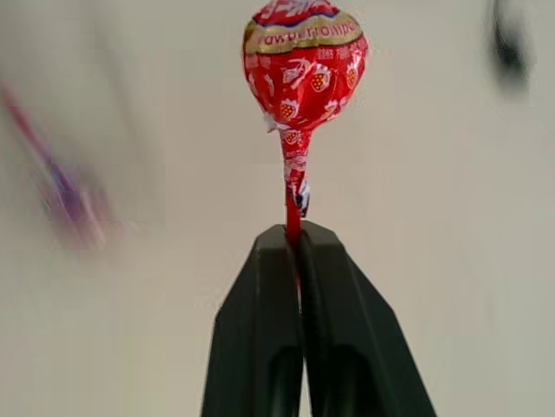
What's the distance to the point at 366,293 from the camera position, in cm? 7.0 cm.
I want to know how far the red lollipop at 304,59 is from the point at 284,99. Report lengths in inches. 0.4 in.
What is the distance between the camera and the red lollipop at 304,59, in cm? 8.9 cm.
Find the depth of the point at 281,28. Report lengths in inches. 3.5 in.
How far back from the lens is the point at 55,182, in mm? 158 mm.
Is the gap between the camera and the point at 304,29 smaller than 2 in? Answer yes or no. No.
